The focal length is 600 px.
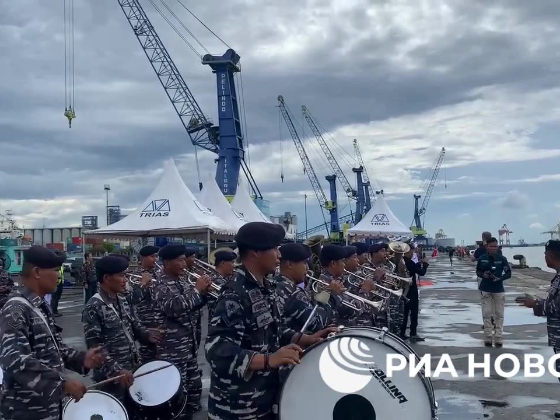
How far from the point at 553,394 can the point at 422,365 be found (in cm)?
500

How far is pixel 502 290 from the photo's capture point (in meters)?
11.0

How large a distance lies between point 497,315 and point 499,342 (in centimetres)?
52

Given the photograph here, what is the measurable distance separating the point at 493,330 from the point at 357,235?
82.5 ft

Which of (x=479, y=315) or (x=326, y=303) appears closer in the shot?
(x=326, y=303)

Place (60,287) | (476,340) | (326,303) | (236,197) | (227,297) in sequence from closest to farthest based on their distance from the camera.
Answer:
1. (227,297)
2. (326,303)
3. (476,340)
4. (60,287)
5. (236,197)

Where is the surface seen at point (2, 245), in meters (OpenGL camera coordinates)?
(-23.67, -3.06, -52.37)

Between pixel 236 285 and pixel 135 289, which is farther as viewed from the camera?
pixel 135 289

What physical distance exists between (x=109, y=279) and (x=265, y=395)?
265 cm

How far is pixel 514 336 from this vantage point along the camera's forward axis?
1216 centimetres

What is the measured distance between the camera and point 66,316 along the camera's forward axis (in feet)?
62.1

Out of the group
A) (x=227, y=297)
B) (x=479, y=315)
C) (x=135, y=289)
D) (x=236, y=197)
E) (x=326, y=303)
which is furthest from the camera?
(x=236, y=197)

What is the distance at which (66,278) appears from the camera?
37367 millimetres

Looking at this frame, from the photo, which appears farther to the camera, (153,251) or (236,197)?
(236,197)

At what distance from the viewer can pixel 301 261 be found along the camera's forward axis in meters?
5.49

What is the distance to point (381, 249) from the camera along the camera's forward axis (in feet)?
36.8

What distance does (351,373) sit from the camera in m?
3.64

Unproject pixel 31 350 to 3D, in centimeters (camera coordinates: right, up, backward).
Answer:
(-166, -94, -410)

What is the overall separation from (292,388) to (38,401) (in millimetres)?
1754

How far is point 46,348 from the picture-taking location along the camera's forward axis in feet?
13.8

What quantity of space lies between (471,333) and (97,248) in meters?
59.6

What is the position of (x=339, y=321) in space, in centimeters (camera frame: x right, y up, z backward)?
(71, -131, -703)

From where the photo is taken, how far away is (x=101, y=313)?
575 centimetres
